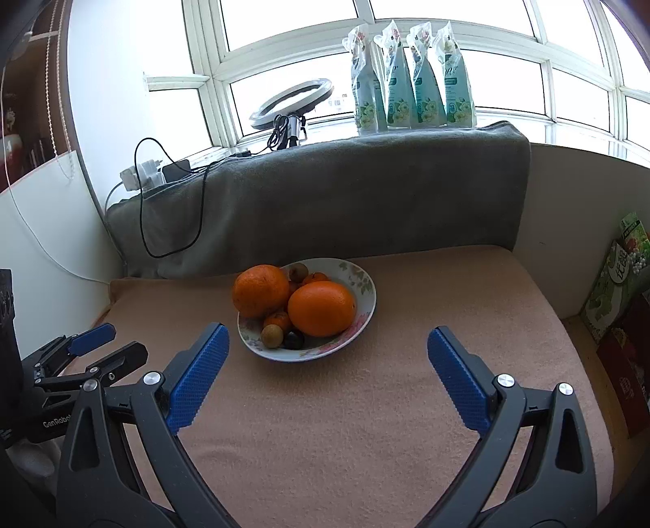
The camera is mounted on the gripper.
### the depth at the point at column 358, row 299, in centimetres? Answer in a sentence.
Along the camera's viewing axis, the point at column 358, row 299 is 30.7 cm out.

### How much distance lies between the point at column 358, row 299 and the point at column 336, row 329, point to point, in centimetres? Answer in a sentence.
A straight line from the point at column 358, row 299 to the point at column 336, row 329 would be 6.3 cm long.

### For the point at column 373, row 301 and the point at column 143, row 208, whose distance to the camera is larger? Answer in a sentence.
In this photo, of the point at column 373, row 301 and the point at column 143, row 208, the more distant one is the point at column 143, row 208.

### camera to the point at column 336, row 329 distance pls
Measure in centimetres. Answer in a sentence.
The point at column 336, row 329 sits 25.7 cm from the camera.

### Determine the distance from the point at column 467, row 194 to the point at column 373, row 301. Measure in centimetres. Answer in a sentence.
The distance from the point at column 467, row 194 to the point at column 373, row 301 is 20.0 cm.

